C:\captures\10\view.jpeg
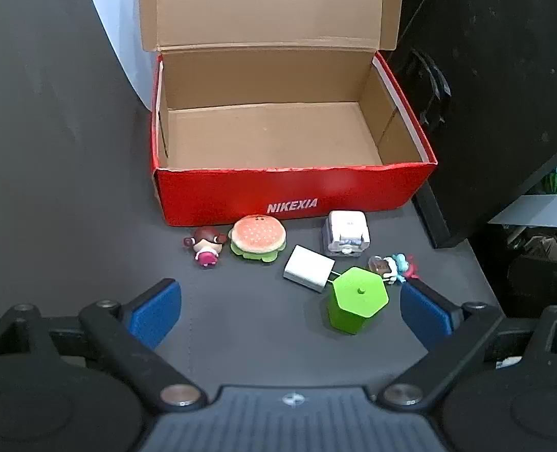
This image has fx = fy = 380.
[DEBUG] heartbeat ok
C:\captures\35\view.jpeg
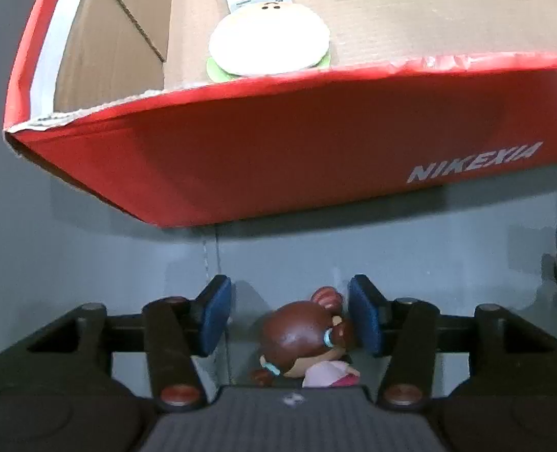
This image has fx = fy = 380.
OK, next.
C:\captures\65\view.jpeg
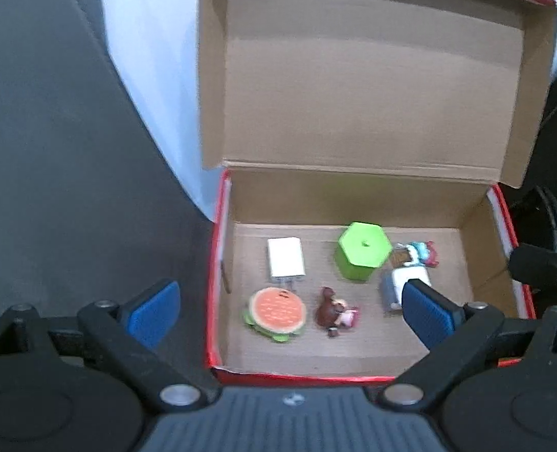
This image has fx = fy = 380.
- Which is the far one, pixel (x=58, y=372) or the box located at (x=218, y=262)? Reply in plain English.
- From the camera's viewpoint, the farther of pixel (x=58, y=372) and the box located at (x=218, y=262) is the box located at (x=218, y=262).
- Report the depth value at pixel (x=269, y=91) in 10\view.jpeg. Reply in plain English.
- Looking through the camera, pixel (x=269, y=91) in 10\view.jpeg is about 55.6 centimeters away.
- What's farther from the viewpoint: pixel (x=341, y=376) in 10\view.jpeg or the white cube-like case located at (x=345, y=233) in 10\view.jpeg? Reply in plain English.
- When pixel (x=341, y=376) in 10\view.jpeg and the white cube-like case located at (x=345, y=233) in 10\view.jpeg are compared by camera distance, the farther is the white cube-like case located at (x=345, y=233) in 10\view.jpeg.
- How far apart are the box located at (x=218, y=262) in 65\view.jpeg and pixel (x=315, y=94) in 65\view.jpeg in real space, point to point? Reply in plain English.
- Measured point to point, the box located at (x=218, y=262) in 65\view.jpeg and pixel (x=315, y=94) in 65\view.jpeg are 18.0 centimeters apart.
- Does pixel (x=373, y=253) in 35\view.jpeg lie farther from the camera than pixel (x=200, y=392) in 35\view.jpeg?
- Yes.
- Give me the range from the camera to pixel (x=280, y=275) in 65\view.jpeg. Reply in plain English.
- From the lens, pixel (x=280, y=275) in 65\view.jpeg is about 43.0 centimeters away.
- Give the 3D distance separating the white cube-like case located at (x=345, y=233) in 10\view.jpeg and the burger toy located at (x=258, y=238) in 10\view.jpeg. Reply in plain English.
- distance from the white cube-like case located at (x=345, y=233) in 10\view.jpeg to the burger toy located at (x=258, y=238) in 10\view.jpeg is roughly 9.9 centimeters
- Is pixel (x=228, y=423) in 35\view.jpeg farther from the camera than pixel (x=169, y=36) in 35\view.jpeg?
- No.
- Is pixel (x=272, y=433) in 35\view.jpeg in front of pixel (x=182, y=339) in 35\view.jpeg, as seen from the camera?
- Yes.
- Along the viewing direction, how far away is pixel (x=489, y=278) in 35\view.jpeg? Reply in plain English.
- The range from the camera to pixel (x=489, y=278) in 35\view.jpeg is 16.6 centimeters.
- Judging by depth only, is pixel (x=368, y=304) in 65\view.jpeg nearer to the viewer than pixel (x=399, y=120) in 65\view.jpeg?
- No.
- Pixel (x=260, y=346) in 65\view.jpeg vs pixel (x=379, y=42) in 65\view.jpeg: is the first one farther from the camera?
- Yes.
